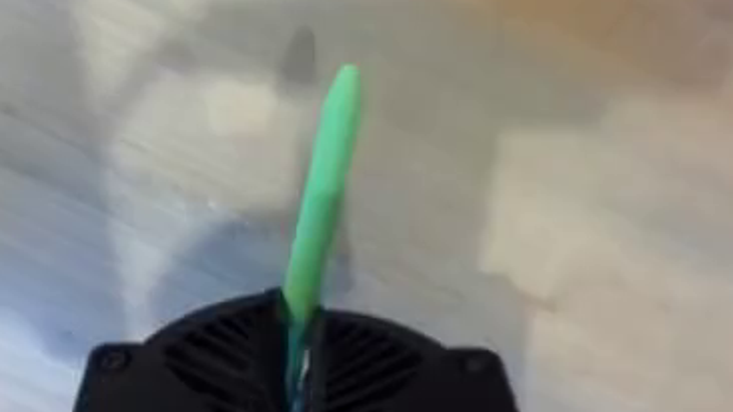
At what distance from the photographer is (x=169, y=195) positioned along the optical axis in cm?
22.9

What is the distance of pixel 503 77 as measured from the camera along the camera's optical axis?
225mm

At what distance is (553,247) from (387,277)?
2.11 inches

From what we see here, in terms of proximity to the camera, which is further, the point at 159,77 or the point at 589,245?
the point at 589,245

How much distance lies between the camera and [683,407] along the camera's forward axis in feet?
0.85

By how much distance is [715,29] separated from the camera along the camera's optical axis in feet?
0.74

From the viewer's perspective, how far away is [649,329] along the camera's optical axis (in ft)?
0.82

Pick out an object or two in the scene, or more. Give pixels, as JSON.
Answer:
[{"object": "bright green pen", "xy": [321, 183]}]

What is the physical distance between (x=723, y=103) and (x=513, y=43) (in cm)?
6.6

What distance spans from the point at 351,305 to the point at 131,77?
0.10 meters

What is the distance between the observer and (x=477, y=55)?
223mm

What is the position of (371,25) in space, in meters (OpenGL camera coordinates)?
(0.001, 0.053, -0.218)

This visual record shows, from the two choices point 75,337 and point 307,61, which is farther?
point 75,337

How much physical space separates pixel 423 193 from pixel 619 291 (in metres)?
0.07

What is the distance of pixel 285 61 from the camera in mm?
220

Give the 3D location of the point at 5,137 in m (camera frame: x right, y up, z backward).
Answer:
(-0.113, 0.022, -0.221)

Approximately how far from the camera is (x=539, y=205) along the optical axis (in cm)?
23.8
